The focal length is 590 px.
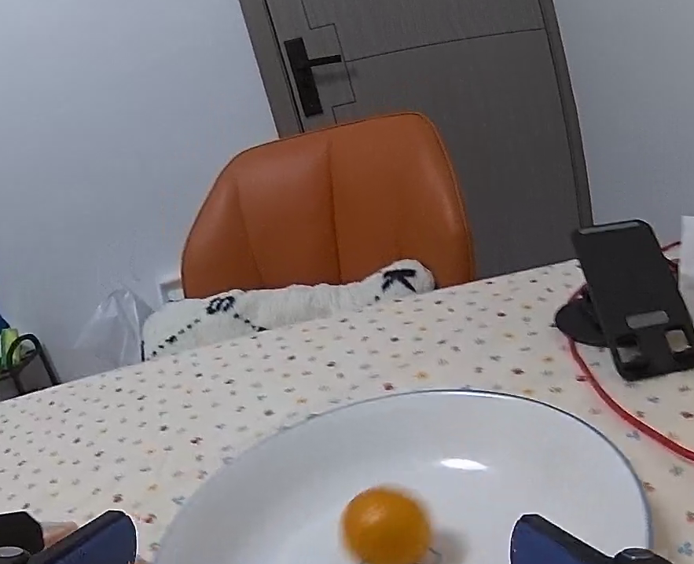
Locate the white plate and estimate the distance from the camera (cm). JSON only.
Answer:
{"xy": [556, 455], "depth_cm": 24.6}

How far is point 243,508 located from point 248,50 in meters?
1.58

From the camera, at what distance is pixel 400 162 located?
0.79 m

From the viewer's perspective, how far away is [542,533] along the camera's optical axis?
109 millimetres

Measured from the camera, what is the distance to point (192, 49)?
1.60m

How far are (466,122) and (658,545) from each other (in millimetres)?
1596

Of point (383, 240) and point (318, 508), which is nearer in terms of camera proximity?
point (318, 508)

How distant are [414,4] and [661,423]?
156.2 centimetres

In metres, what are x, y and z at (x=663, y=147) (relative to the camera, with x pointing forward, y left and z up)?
(1.183, -0.718, 0.333)

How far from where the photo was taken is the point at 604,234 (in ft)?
1.26

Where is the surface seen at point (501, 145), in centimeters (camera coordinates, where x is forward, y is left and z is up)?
(169.9, -46.0, 41.9)

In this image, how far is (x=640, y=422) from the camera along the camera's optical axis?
28.2cm

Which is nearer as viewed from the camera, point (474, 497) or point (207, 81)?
point (474, 497)

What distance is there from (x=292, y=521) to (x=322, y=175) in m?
0.67

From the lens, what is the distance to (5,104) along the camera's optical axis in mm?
1617

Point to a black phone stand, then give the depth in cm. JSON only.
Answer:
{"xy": [638, 306], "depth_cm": 35.2}

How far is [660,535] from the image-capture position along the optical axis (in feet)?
0.69

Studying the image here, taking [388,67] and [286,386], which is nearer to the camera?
[286,386]

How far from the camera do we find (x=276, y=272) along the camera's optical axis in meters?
0.91
